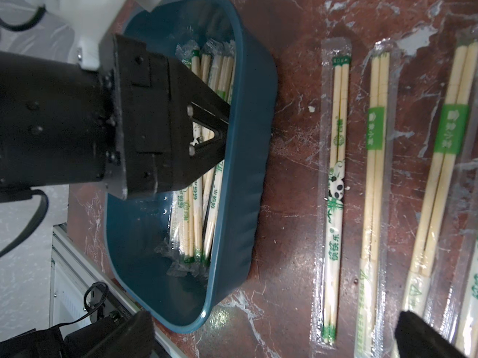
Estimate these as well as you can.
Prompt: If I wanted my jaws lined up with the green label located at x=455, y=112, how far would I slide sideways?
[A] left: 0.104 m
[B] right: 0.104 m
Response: [B]

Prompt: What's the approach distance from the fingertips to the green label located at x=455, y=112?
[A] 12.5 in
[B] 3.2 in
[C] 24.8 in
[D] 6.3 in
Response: [B]

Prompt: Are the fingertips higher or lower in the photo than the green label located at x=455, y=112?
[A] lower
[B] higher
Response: [A]

